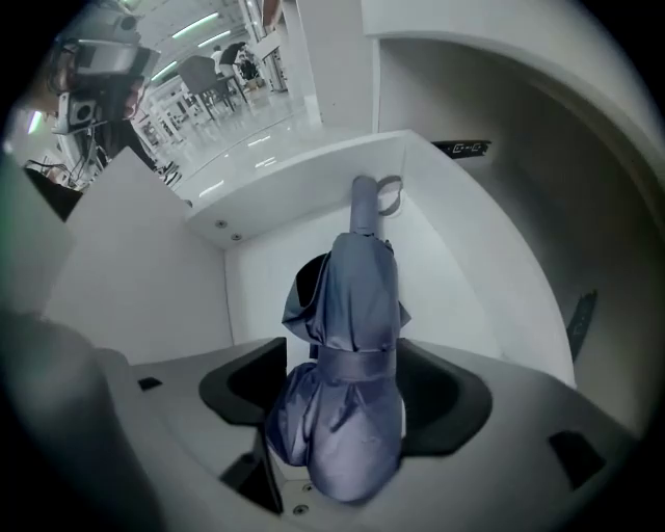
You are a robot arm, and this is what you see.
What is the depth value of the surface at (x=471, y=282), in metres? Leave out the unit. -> 0.15
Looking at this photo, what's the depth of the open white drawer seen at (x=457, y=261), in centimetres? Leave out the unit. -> 16
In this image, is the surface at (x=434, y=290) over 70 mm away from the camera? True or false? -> true
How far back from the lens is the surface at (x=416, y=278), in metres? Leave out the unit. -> 0.16
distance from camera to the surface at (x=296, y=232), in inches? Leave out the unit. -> 8
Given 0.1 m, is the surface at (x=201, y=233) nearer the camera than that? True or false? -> false
